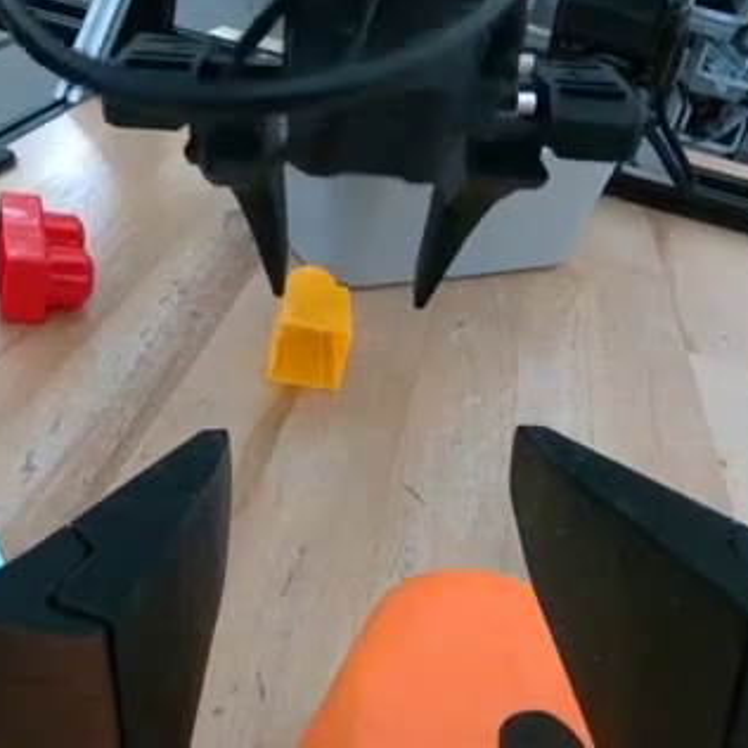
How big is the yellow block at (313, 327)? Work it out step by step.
Physical span ≈ 5.1 cm
Endpoints: (300, 385), (327, 272)
Span in the image = √((327 - 300)² + (385 - 272)²) = 116 px
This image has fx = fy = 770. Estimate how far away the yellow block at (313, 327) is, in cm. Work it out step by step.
Depth = focal length × physical span / span in the image = 770 × 5.1 / 116 = 33.9 cm
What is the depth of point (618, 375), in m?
0.386
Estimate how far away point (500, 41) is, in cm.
20.0
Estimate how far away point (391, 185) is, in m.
0.369
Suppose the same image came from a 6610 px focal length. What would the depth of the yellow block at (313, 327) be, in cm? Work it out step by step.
Depth = focal length × physical span / span in the image = 6610 × 5.1 / 116 = 290.6 cm
